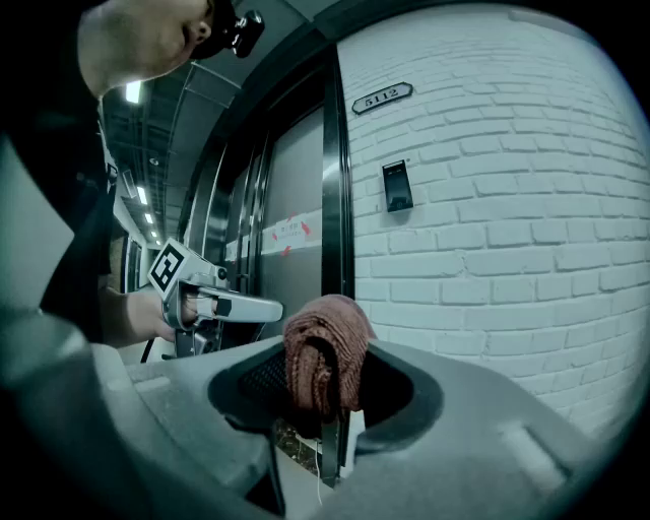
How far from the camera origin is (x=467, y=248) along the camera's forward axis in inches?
11.37

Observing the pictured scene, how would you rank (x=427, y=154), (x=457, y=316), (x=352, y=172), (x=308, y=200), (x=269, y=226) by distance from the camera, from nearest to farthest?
1. (x=457, y=316)
2. (x=427, y=154)
3. (x=352, y=172)
4. (x=308, y=200)
5. (x=269, y=226)

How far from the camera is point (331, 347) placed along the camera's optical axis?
0.065 meters

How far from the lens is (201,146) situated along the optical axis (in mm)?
1673

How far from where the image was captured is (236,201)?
1640 mm

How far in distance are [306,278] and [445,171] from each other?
0.759 m

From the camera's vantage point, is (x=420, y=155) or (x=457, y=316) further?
(x=420, y=155)

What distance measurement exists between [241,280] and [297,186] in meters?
0.880

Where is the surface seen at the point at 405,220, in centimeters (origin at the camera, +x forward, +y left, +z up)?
(38.6, -21.5, 10.5)

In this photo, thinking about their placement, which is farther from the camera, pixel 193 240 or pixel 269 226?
pixel 193 240

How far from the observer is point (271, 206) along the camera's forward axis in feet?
3.705

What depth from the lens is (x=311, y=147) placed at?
0.918 m

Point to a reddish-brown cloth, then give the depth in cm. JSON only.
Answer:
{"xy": [322, 350], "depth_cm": 6.7}

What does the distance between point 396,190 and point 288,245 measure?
0.724 metres

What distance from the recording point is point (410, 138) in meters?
0.377

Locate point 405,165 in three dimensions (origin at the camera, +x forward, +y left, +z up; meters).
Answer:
(0.388, -0.237, 0.283)

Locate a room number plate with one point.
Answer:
[381,98]

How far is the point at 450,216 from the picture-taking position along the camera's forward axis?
316mm

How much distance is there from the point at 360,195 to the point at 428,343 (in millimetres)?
476
